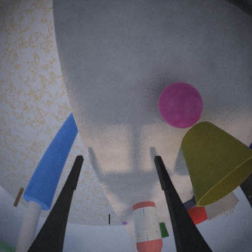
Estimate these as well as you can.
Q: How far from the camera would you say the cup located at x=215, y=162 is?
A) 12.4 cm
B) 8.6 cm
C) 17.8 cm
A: B) 8.6 cm
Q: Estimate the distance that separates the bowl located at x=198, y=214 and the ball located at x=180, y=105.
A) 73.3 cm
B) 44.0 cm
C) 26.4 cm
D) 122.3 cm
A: B) 44.0 cm
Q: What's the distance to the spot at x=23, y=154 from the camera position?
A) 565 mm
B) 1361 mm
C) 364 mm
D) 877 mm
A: B) 1361 mm
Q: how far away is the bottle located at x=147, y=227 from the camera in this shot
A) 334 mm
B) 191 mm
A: B) 191 mm
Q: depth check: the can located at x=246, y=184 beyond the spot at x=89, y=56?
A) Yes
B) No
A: A) Yes
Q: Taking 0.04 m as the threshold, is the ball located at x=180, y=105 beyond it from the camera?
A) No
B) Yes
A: B) Yes
